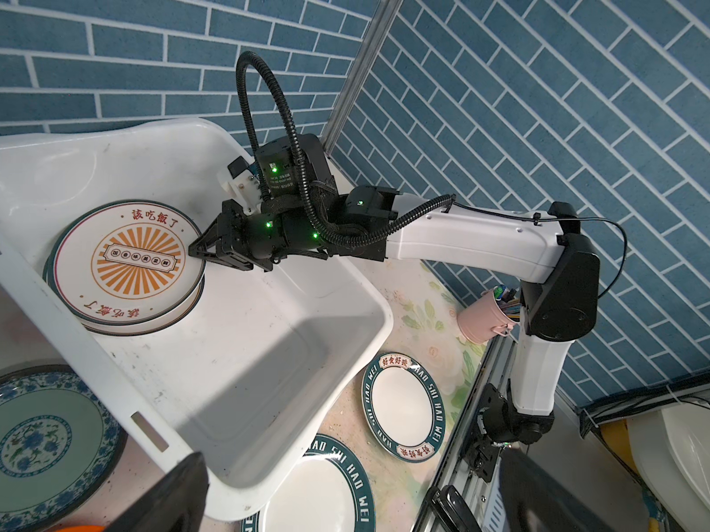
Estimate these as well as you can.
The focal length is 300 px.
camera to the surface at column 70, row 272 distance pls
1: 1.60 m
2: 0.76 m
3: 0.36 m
3: 0.36 m
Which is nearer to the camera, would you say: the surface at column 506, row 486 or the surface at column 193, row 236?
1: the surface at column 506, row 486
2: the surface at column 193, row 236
1: the surface at column 506, row 486
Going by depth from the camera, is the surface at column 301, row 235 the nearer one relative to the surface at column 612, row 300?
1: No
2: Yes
2: Yes
